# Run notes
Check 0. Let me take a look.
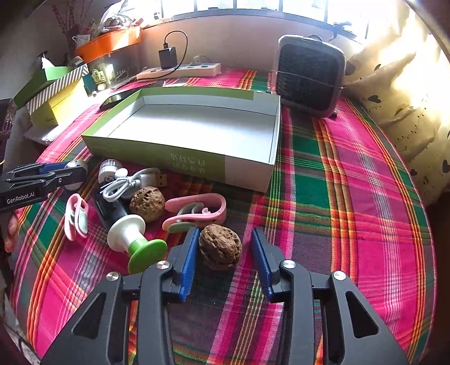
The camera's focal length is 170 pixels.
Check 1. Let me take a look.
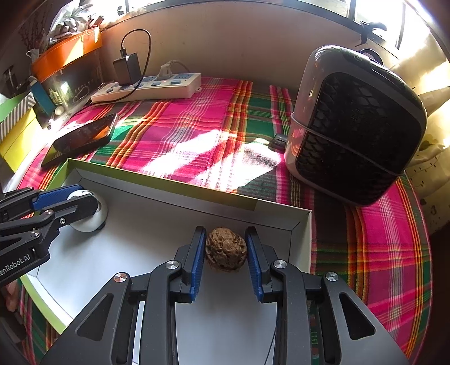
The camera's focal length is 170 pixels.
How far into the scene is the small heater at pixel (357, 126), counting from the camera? 8.8 centimetres or so.
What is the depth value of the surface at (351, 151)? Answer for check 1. 10.2 centimetres or so.
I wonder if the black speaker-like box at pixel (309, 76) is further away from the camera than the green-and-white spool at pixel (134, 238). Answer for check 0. yes
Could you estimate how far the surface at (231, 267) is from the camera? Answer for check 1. Close to 9.4 centimetres.
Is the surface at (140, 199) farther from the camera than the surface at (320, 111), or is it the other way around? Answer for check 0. The surface at (320, 111), I'd say.
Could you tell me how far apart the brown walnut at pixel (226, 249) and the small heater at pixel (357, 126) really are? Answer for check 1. ~12.0 centimetres
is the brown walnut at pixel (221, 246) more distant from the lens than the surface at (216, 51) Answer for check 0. no
